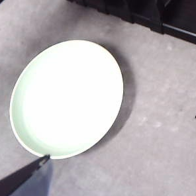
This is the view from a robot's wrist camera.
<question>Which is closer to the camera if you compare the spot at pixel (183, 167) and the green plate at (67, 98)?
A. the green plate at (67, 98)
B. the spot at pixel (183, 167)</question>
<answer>B. the spot at pixel (183, 167)</answer>
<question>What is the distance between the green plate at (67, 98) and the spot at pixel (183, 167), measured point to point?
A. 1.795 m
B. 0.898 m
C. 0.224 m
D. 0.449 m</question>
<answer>C. 0.224 m</answer>
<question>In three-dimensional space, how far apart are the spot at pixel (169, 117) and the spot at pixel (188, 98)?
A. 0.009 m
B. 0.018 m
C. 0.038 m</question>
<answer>C. 0.038 m</answer>
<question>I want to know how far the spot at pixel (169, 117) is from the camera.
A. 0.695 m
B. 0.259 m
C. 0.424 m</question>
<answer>C. 0.424 m</answer>
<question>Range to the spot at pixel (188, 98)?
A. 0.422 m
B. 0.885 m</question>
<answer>A. 0.422 m</answer>
